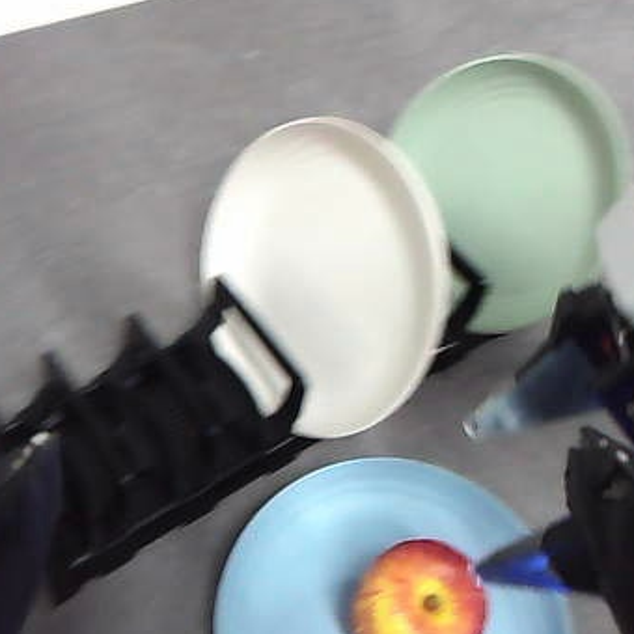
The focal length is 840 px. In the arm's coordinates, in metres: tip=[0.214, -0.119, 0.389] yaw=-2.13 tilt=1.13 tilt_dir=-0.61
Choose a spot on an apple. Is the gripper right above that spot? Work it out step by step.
Apple: at (416, 608)
Spot straight below the gripper: below the picture
Error right in the picture ≈ 0.083 m
Error up in the picture ≈ 0.119 m
Picture right, in the arm's axes = (cos(yaw), sin(yaw)) = (cos(-2.13), sin(-2.13)) = (-0.531, -0.848)
Picture up, in the arm's axes = (-sin(yaw), cos(yaw)) = (0.848, -0.531)
Move = error right × picture right + error up × picture up = 0.083 × (-0.531, -0.848) + 0.119 × (0.848, -0.531) = (0.057, -0.134) m
New position = tip + move = (0.214, -0.119) + (0.057, -0.134) = (0.271, -0.253) m
Distance to move = √(0.057² + (-0.134)²) = 0.146 m
Lined up (within 0.02 m)? 0.146 ≥ 0.02, so no
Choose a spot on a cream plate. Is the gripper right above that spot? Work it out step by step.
Cream plate: at (323, 269)
Spot straight below the gripper: below the picture
Error right in the picture ≈ 0.031 m
Error up in the picture ≈ 0.331 m
Picture right, in the arm's axes = (cos(yaw), sin(yaw)) = (cos(-2.13), sin(-2.13)) = (-0.531, -0.848)
Picture up, in the arm's axes = (-sin(yaw), cos(yaw)) = (0.848, -0.531)
Move = error right × picture right + error up × picture up = 0.031 × (-0.531, -0.848) + 0.331 × (0.848, -0.531) = (0.264, -0.202) m
New position = tip + move = (0.214, -0.119) + (0.264, -0.202) = (0.478, -0.321) m
Distance to move = √(0.264² + (-0.202)²) = 0.332 m
Lined up (within 0.02 m)? 0.332 ≥ 0.02, so no
